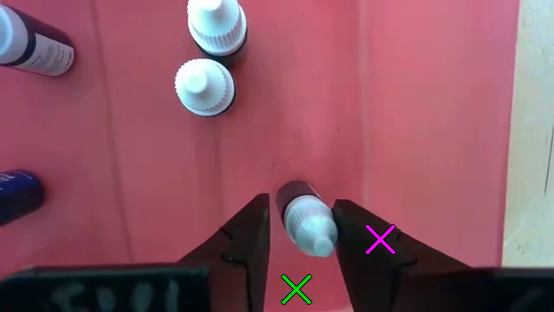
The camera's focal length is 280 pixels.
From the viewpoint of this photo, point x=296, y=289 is 0.14 m away.
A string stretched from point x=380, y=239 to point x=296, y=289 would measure 0.08 m.
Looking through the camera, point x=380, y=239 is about 0.07 m away.
